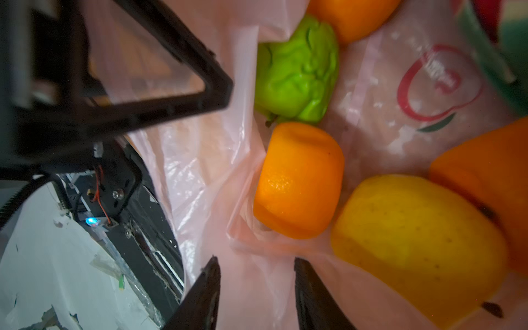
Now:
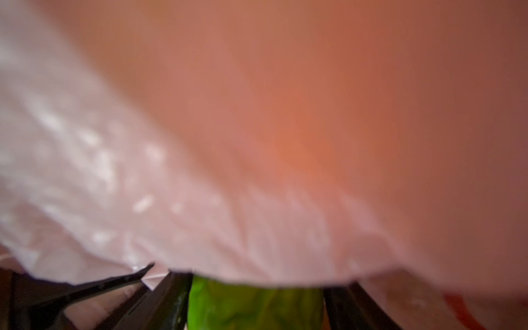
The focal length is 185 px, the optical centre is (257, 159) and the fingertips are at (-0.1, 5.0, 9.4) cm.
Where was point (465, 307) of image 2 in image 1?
[408, 88]
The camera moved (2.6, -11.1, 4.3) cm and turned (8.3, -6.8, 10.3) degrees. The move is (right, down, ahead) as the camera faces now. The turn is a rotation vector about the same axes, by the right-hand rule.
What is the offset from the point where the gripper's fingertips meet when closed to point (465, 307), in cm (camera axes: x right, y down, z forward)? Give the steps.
In image 1: (408, 88)
Lens distortion: small
Without the rotation = (408, 88) rotated by (-8.3, 6.8, -10.3) degrees = (424, 83)
Shift in y = 83 - 307 = -224 px
Pixels from centre = 83 - 159 = -76 px
Depth = (focal length × move down - pixels from centre × move ahead) / shift = (185 × (-11.1) - (-76) × 4.3) / (-224) = (-2053.5 - (-326.8)) / (-224) = -1726.7 / (-224) = 7.7 cm
Right of the camera ≈ 8.6 cm
Down from the camera ≈ 5.7 cm
Offset = (right, down, depth) - fingertips = (8.6, 5.7, 7.7) - (-0.1, 5.0, 9.4) = (8.7, 0.7, -1.7) cm
Would closing now pinch that exact spot? no
